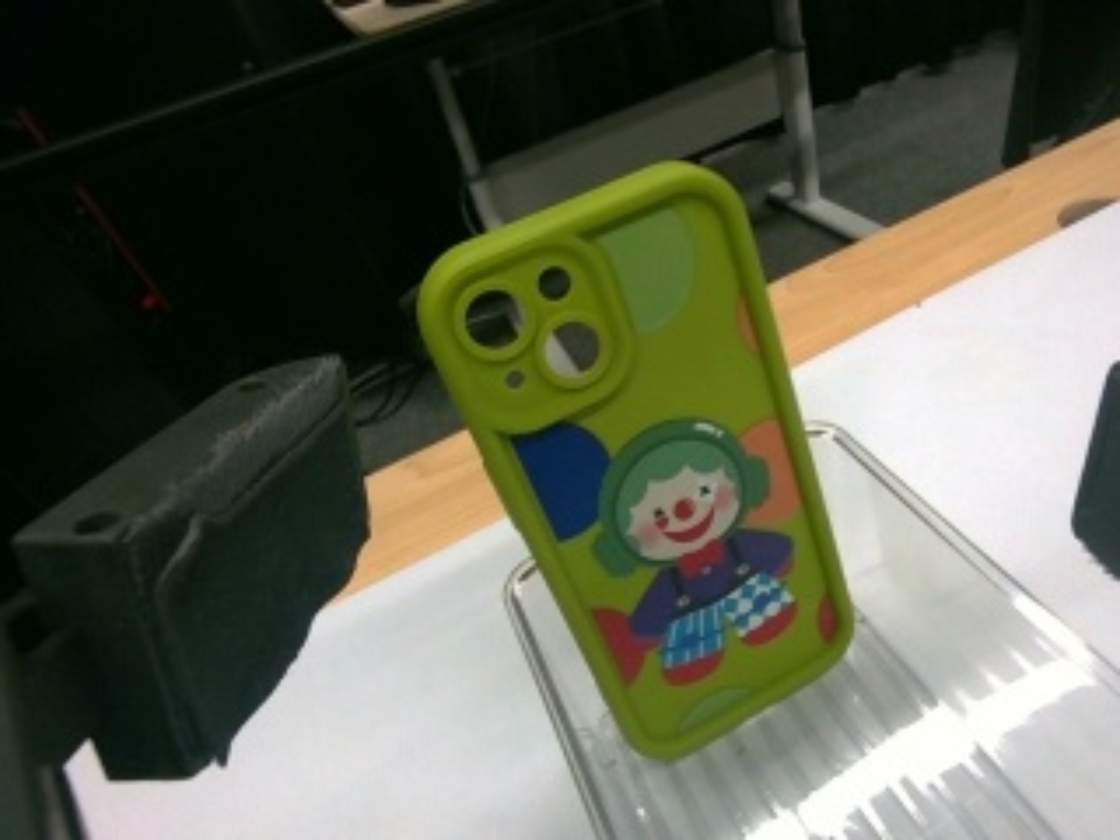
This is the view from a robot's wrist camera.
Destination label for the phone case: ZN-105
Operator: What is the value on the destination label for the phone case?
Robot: The destination label reads ZN-105.
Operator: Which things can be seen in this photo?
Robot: A phone case, a clear plastic tray, a table with a white covering, dark gripper fingers and metal table legs are in view.
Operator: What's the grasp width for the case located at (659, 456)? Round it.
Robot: 7 centimeters
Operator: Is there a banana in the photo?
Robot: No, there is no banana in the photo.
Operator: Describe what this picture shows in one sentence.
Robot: A green phone case with a cartoon clown on it stands tilted at a clear plastic tray on a white-covered table, with dark gripper fingers at the edges.
